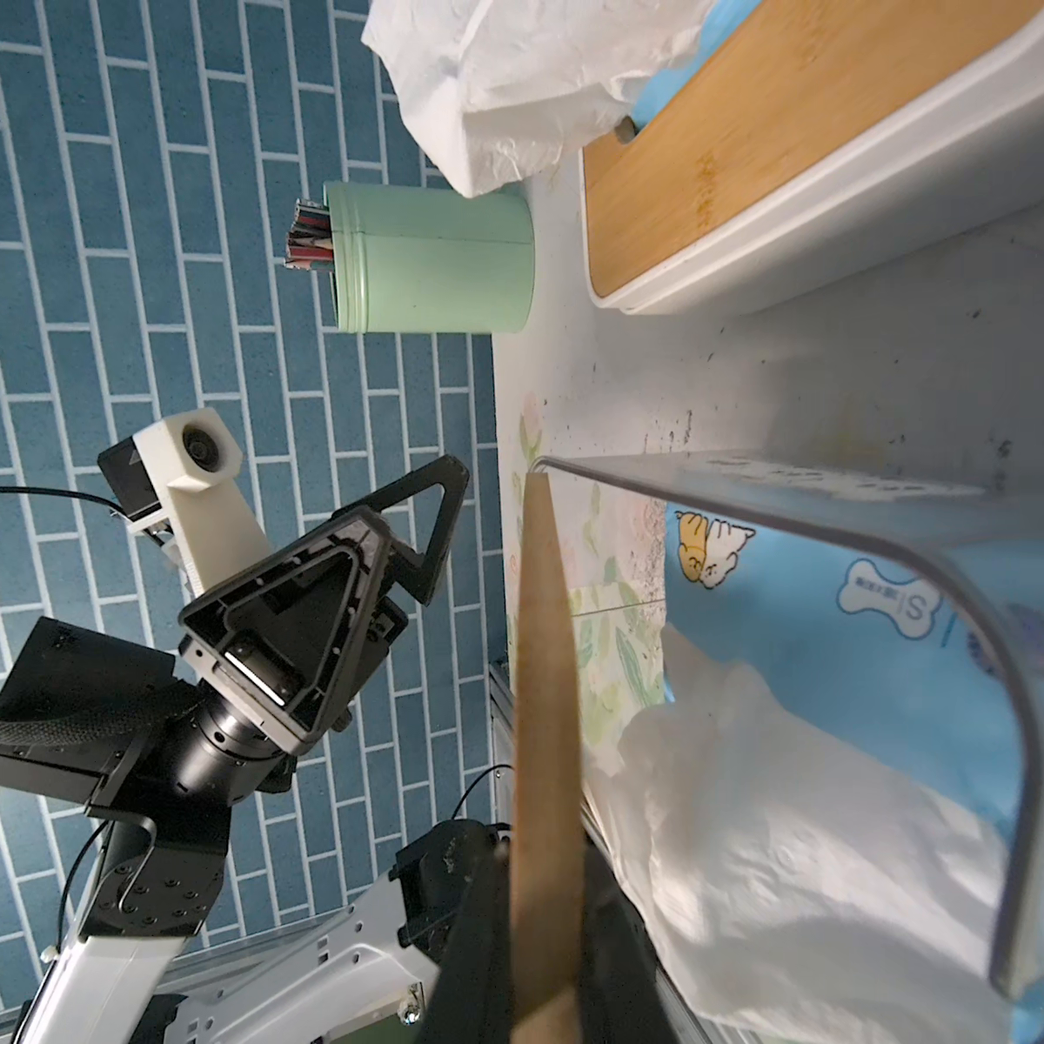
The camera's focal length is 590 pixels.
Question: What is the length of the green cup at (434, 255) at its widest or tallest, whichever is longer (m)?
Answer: 0.154 m.

